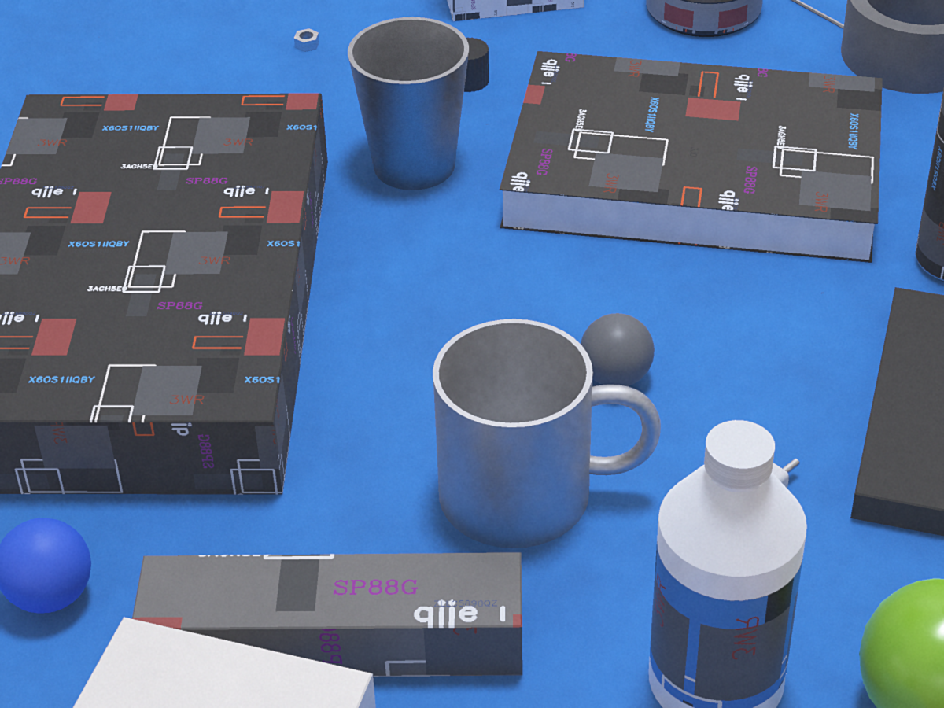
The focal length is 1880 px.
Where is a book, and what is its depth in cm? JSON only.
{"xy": [697, 156], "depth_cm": 120.1}
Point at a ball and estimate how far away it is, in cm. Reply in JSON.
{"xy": [43, 565], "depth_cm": 94.0}
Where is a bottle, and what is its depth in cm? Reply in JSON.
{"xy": [726, 577], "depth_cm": 83.2}
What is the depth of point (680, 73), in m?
1.27
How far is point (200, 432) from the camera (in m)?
1.00
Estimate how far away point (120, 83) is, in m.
1.33
